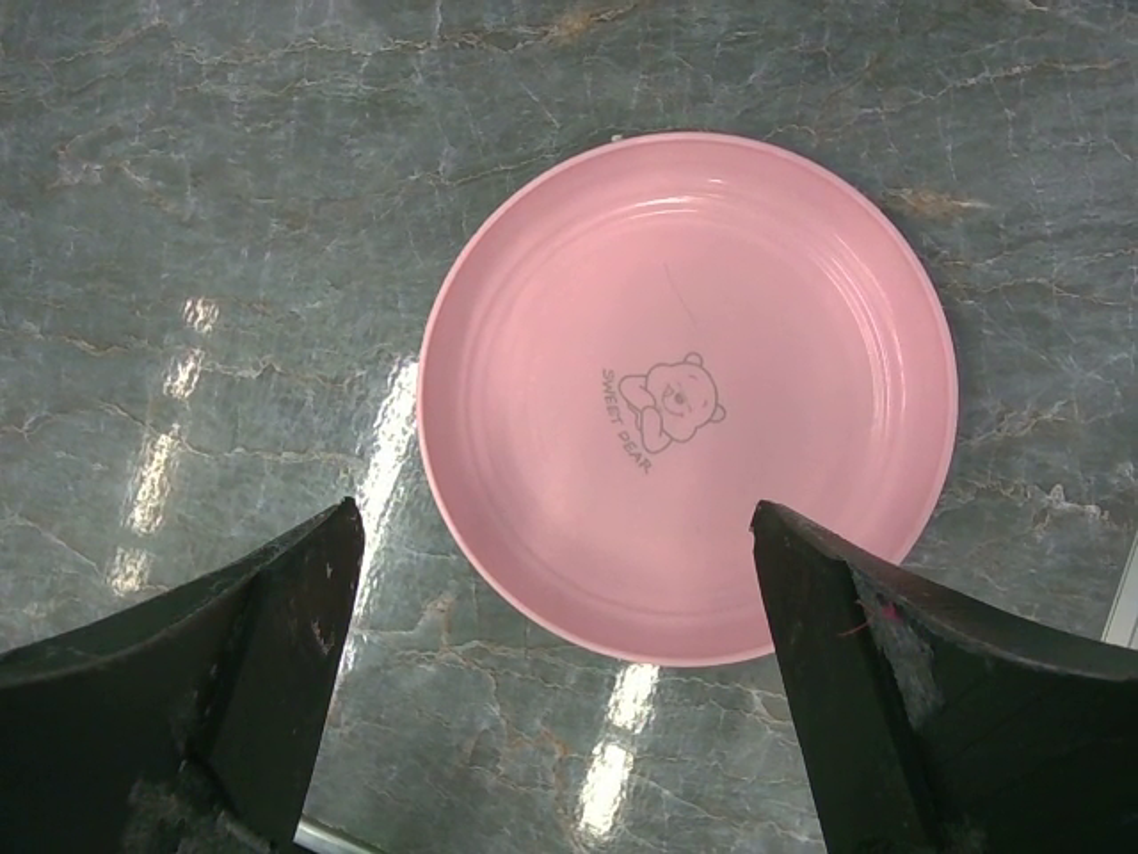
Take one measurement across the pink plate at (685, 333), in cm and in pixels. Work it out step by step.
True span ≈ 19.7 cm
Edges: (463, 549), (903, 238)
Span in pixels = √((903 − 463)² + (549 − 238)²) = 539 px
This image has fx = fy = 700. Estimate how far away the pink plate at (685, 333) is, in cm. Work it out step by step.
Depth = focal length × true span / span in pixels = 700 × 19.7 / 539 = 25.6 cm
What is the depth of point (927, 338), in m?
0.245
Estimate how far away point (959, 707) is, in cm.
7.3
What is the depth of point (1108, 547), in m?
0.256
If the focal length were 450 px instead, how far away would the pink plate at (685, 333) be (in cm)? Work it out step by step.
Depth = focal length × true span / span in pixels = 450 × 19.7 / 539 = 16.4 cm
